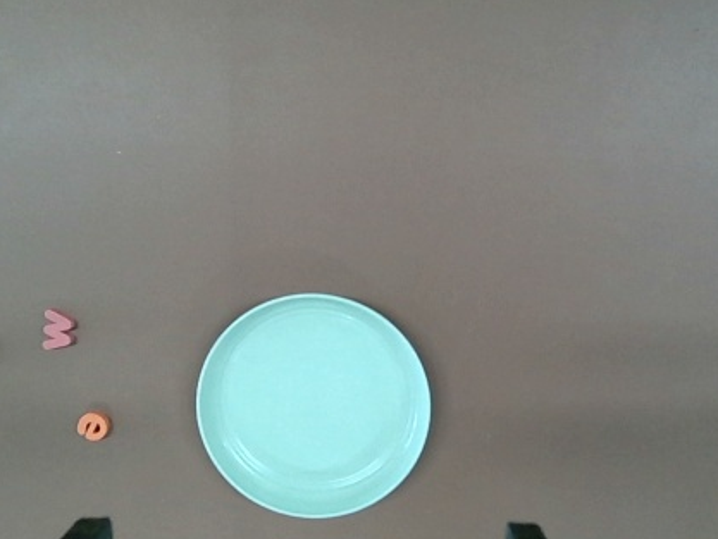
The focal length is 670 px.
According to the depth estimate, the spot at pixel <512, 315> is 56.9 cm from the camera.
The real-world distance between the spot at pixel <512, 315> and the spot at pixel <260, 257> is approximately 22.0 cm.
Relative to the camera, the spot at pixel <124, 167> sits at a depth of 56.1 cm.
